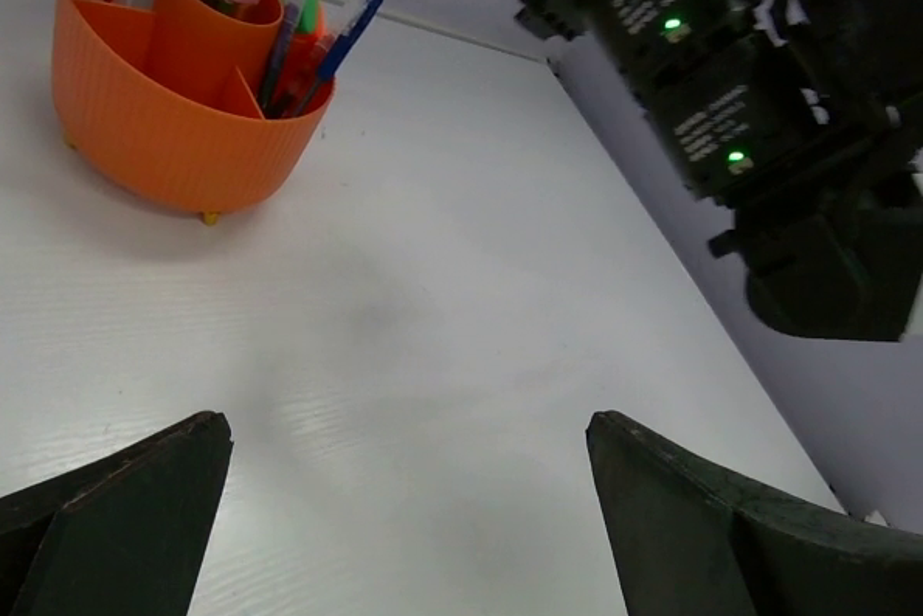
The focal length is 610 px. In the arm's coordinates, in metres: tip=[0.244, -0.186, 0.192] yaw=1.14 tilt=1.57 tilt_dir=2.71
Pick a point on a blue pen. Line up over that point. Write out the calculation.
Blue pen: at (352, 33)
Where the gripper would land: (208, 611)
Offset right in the image ≈ -0.017 m (as if seen from straight overhead; perspective puts the point's pixel right of the landing spot)
Offset up in the image ≈ 0.293 m
Image right, in the arm's axes = (cos(yaw), sin(yaw)) = (cos(1.14), sin(1.14)) = (0.418, 0.909)
Image up, in the arm's axes = (-sin(yaw), cos(yaw)) = (-0.909, 0.418)
Move = offset right · image right + offset up · image up = -0.017 · (0.418, 0.909) + 0.293 · (-0.909, 0.418) = (-0.273, 0.107) m
Target = tip + move = (0.244, -0.186) + (-0.273, 0.107) = (-0.029, -0.079) m
Distance to move = √((-0.273)² + 0.107²) = 0.293 m
Lined up before moving (within 0.02 m)? 0.293 ≥ 0.02, so no
